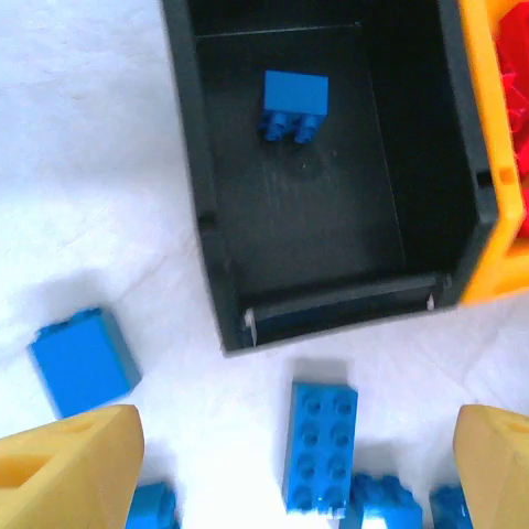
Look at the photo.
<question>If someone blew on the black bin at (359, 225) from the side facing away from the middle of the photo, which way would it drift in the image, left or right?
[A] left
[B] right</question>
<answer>A</answer>
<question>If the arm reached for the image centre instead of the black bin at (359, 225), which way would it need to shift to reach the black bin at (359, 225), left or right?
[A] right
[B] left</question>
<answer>A</answer>
